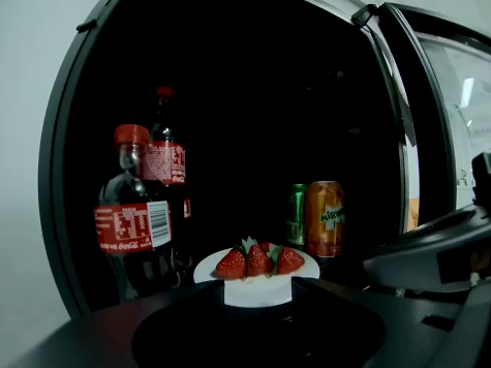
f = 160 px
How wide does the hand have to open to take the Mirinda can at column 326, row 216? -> about 5.7 cm
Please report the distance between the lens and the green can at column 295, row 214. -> about 26.1 cm
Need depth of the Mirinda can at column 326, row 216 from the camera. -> about 20.3 cm
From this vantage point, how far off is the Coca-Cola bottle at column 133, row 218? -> about 8.7 cm
